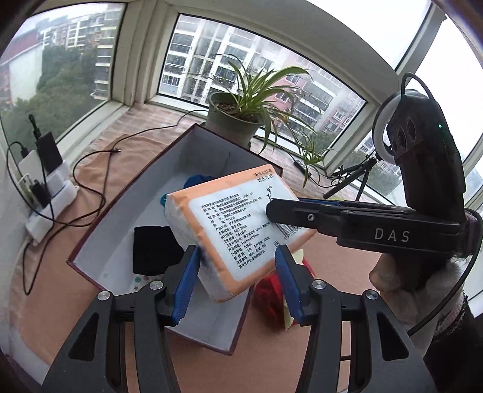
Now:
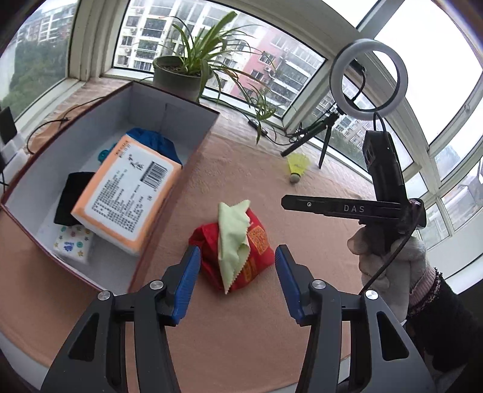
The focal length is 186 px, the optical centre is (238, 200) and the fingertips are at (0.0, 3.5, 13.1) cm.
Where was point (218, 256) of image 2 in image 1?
[283, 303]
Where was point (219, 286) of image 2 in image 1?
[280, 326]
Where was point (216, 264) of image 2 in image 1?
[280, 310]
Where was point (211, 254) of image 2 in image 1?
[277, 301]
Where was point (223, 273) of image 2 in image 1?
[285, 316]
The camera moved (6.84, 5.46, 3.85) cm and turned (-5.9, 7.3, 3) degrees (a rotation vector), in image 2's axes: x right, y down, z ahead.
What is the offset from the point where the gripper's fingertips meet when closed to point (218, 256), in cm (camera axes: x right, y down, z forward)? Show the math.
Same point in image 1: (283, 303)
Lens distortion: too large to triangulate
Estimated depth ≈ 22.7 cm
Right of the camera ≈ -2.5 cm
Down from the camera ≈ 7.0 cm
Offset = (right, down, depth) − fingertips = (-2.5, 7.0, 22.7) − (0.0, 3.5, 13.1) = (-2.5, 3.5, 9.6) cm
Would closing now pinch that exact spot? no
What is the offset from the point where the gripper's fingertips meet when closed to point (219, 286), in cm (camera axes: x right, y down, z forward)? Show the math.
Same point in image 1: (280, 326)
Lens distortion: too large to triangulate
Estimated depth ≈ 22.5 cm
Right of the camera ≈ -2.4 cm
Down from the camera ≈ 11.2 cm
Offset = (right, down, depth) − fingertips = (-2.4, 11.2, 22.5) − (0.0, 3.5, 13.1) = (-2.4, 7.7, 9.4) cm
Would closing now pinch that exact spot? no
